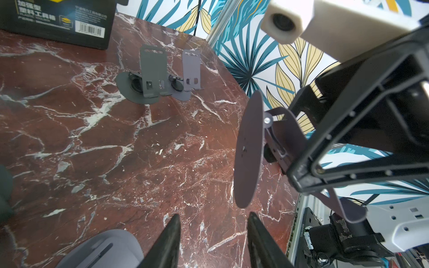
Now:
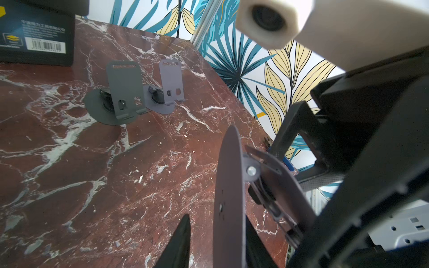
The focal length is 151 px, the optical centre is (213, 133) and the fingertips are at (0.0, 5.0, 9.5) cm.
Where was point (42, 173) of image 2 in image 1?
[84, 133]
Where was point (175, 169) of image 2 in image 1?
[190, 149]
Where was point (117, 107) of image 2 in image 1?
[144, 87]
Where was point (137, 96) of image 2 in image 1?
[161, 79]
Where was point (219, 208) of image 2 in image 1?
[242, 149]
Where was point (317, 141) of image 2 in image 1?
[317, 116]
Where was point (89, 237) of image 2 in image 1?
[119, 190]
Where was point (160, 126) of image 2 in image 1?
[177, 110]
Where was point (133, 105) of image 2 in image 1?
[157, 87]
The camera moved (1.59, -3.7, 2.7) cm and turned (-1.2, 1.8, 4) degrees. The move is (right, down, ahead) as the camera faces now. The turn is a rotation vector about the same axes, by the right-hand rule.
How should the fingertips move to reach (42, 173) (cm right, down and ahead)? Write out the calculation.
Same point in image 1: (84, 133)
Lens distortion: small
With the camera's turn undone = (84, 133) rotated by (1.2, -1.8, -4) degrees = (76, 139)
Parallax in x = 76 - 42 = 34 px
Pixels from centre = 76 - 213 = -137 px
Depth = (focal length * move right - pixels from centre * move ahead) / parallax = (151 * 1.59 - (-137) * 2.7) / 34 = (240.09 - (-369.9)) / 34 = 609.99 / 34 = 17.9 cm
Right of the camera ≈ -20.4 cm
Down from the camera ≈ 4.4 cm
From the fingertips = (right, down, depth) - fingertips = (-20.4, 4.4, 17.9) - (0.0, 5.0, 9.5) = (-20.4, -0.6, 8.4) cm
If I closed now, would that point be between the fingertips? no
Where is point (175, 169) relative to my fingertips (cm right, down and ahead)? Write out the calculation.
Same point in image 1: (190, 149)
Lens distortion: small
With the camera's turn undone = (190, 149) rotated by (1.2, -1.8, -4) degrees = (186, 148)
Parallax in y = 148 - 169 = -21 px
Pixels from centre = 148 - 133 = 15 px
Depth = (focal length * move down - pixels from centre * move ahead) / parallax = (151 * (-3.7) - 15 * 2.7) / (-21) = (-558.7 - 40.5) / (-21) = -599.2 / (-21) = 28.5 cm
Right of the camera ≈ -7.2 cm
Down from the camera ≈ 6.4 cm
From the fingertips = (right, down, depth) - fingertips = (-7.2, 6.4, 28.5) - (0.0, 5.0, 9.5) = (-7.2, 1.4, 19.0) cm
If I closed now, would that point be between the fingertips? no
